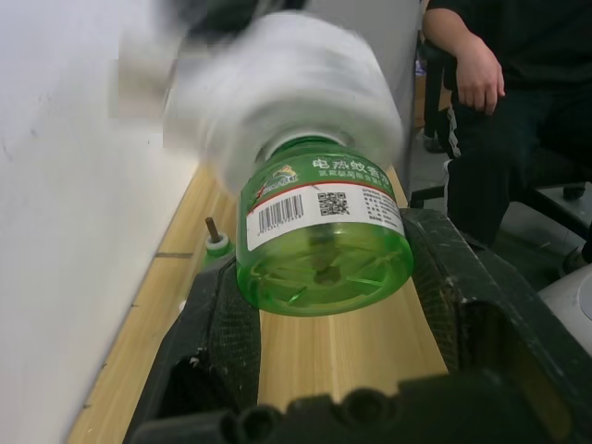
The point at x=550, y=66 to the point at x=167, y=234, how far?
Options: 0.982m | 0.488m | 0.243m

0.982m

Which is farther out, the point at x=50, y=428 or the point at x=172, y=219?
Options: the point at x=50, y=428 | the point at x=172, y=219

the point at x=172, y=219

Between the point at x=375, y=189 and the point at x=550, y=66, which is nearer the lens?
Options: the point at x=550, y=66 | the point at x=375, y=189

the point at x=375, y=189

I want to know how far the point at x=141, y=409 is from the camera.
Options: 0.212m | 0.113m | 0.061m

0.061m

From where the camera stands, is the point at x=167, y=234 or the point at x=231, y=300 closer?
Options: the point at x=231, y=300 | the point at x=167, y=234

the point at x=231, y=300

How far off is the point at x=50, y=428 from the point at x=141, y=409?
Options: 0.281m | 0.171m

0.281m

